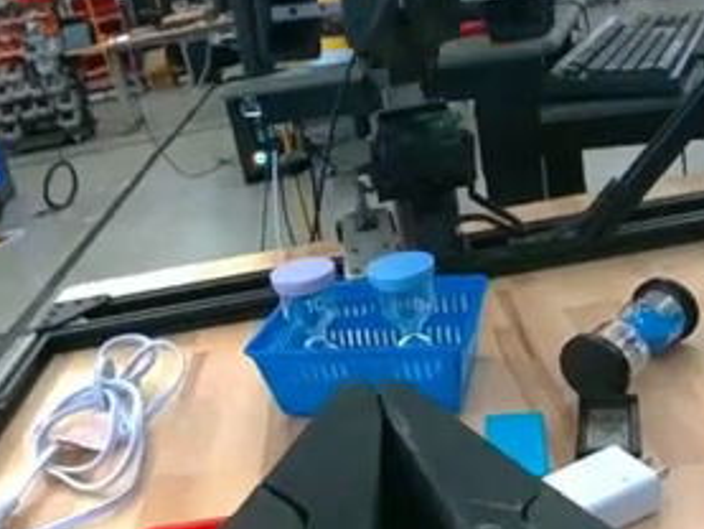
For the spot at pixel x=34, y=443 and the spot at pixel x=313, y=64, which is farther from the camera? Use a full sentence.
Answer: For the spot at pixel x=34, y=443 versus the spot at pixel x=313, y=64, the deeper object is the spot at pixel x=313, y=64.
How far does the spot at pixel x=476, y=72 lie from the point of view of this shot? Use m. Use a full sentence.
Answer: In this image, the depth of the spot at pixel x=476, y=72 is roughly 1.016 m.
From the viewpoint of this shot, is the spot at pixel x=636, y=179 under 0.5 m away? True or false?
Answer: False.
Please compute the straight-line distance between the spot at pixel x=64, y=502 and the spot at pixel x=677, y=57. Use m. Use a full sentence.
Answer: A string stretched from the spot at pixel x=64, y=502 to the spot at pixel x=677, y=57 would measure 0.863 m.
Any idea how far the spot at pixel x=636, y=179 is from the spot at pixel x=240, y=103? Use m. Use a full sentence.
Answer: The Euclidean distance from the spot at pixel x=636, y=179 to the spot at pixel x=240, y=103 measures 0.619 m.
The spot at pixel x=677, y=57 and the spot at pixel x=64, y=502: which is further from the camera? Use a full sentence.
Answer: As for the spot at pixel x=677, y=57 and the spot at pixel x=64, y=502, the farther away is the spot at pixel x=677, y=57.
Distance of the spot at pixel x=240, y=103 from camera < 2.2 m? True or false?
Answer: True.
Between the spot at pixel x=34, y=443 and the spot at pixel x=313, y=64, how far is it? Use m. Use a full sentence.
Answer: The distance separating the spot at pixel x=313, y=64 and the spot at pixel x=34, y=443 is roughly 0.721 m.
